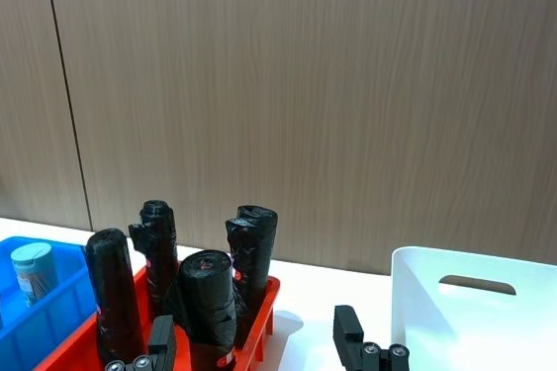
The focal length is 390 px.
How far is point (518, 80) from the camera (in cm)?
46.4
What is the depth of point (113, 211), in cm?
73.1
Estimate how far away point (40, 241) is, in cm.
56.1
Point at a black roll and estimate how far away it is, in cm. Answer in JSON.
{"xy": [121, 342], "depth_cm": 39.0}
